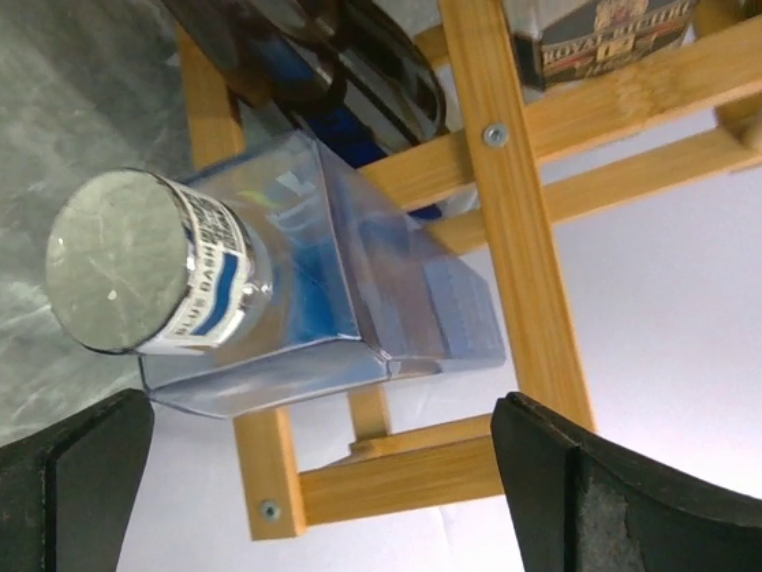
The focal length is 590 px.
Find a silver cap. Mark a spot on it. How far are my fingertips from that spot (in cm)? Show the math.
Where the fingertips would meet: at (321, 399), depth ≈ 14.9 cm
Silver cap: at (118, 245), depth ≈ 10.1 cm
Forward = object depth - fingertip depth = 10.1 - 14.9 = -4.8 cm
Right of the fingertips ≈ -3.3 cm
Down from the fingertips ≈ -3.2 cm
Straight-line distance = √(forward² + right² + down²) = √((-4.8)² + (-3.3)² + (-3.2)²) = 6.6 cm
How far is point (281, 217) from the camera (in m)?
0.134
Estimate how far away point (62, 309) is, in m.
0.102
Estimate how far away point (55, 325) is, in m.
0.296
